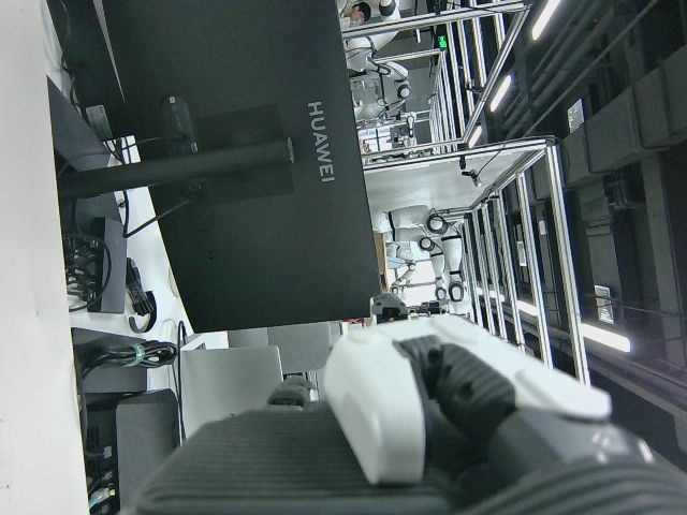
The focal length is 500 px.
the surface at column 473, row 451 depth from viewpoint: 0.088 meters.
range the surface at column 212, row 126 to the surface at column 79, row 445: 0.422 meters.
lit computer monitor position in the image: No lit computer monitor in view.
